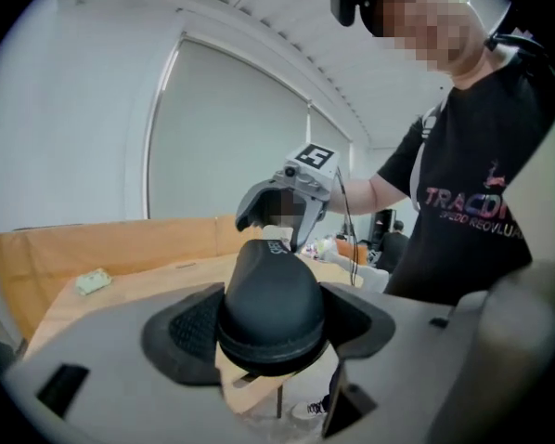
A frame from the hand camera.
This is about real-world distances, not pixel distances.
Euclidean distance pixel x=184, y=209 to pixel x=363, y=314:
106.9 cm.
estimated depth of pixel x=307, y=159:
21.3 cm.
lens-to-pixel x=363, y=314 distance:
6.3 cm.
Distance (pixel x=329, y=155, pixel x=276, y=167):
126.7 cm.
